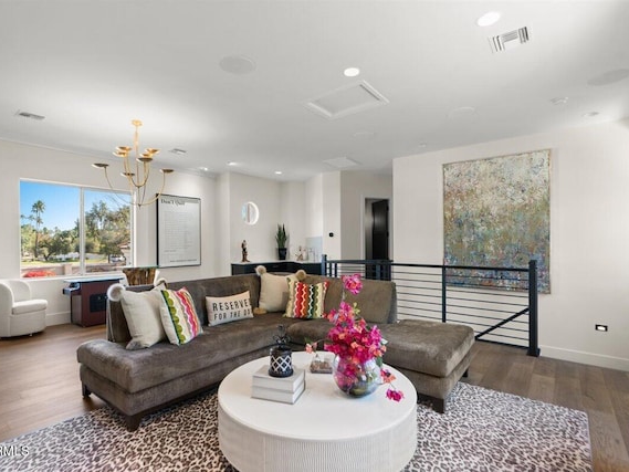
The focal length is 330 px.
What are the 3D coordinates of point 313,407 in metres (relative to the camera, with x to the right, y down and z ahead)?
(-0.01, 0.90, 1.76)

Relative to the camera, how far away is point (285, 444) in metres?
1.51

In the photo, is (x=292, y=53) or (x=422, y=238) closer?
(x=292, y=53)

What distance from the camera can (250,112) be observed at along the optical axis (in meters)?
3.53

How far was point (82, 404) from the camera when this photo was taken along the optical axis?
2557mm

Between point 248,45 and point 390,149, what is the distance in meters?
3.18

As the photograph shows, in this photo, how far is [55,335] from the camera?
4445 mm

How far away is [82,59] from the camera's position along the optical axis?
2.47m

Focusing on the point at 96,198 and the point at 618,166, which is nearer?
the point at 618,166

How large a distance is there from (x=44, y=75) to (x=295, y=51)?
7.01ft

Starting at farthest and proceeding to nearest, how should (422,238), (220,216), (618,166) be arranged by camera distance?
(220,216)
(422,238)
(618,166)

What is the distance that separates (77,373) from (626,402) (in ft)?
16.0

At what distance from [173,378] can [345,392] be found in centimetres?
131

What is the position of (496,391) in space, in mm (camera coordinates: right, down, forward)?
(1554, 1331, 2908)

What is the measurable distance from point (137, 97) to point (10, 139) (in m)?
2.78

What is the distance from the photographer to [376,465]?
155 cm

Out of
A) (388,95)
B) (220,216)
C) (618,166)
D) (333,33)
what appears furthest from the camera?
(220,216)

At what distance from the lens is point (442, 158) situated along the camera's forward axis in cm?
507

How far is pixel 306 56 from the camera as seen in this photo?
8.14ft

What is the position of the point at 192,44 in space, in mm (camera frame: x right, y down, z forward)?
(-852, -1337, 2300)

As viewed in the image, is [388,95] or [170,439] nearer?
[170,439]

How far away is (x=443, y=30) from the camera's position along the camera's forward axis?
7.18 ft

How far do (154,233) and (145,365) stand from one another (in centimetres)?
429
